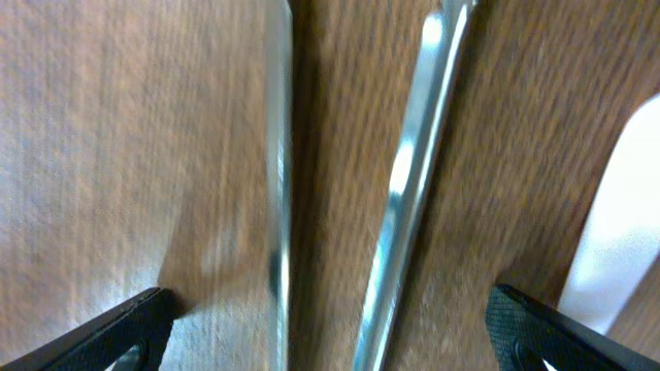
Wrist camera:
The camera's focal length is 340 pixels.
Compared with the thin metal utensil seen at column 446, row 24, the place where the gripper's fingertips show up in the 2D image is lower.
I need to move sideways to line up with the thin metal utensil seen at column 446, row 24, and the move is 2.6 centimeters to the right.
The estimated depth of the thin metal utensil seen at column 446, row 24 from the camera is 7.4 centimeters.
